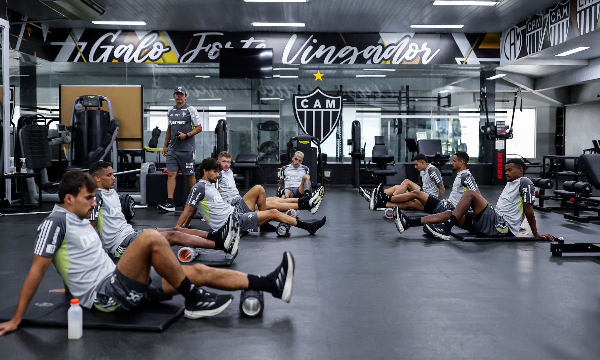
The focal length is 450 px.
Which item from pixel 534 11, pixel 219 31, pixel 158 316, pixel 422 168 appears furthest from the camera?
pixel 219 31

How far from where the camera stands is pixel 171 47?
34.6 ft

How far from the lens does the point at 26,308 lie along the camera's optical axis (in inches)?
81.3

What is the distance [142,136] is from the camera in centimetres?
813

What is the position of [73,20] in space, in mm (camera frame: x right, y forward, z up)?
(-4371, 8727, 3077)

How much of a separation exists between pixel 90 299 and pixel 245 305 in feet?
2.47

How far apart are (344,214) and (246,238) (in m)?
2.18

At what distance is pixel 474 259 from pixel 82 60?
988 cm

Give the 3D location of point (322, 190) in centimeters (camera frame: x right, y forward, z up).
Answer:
(29, 576, -13)

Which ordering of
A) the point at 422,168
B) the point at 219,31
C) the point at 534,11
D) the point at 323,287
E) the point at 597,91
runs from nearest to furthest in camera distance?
the point at 323,287, the point at 422,168, the point at 534,11, the point at 219,31, the point at 597,91

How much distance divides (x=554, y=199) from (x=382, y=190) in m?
2.93

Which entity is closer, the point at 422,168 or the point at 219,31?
the point at 422,168

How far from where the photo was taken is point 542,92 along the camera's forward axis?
15.0 meters

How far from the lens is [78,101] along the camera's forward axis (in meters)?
7.84

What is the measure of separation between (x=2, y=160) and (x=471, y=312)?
23.1 ft

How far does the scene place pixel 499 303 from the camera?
102 inches

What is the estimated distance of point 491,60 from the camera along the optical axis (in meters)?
10.8

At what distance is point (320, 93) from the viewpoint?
35.9 ft

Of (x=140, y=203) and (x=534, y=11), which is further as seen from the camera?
(x=534, y=11)

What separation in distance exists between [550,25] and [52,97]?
10635 millimetres

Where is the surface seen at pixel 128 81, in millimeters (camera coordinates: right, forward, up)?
(-4191, 11055, 2417)

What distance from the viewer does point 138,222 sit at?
5570 mm

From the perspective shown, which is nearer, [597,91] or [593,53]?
[593,53]
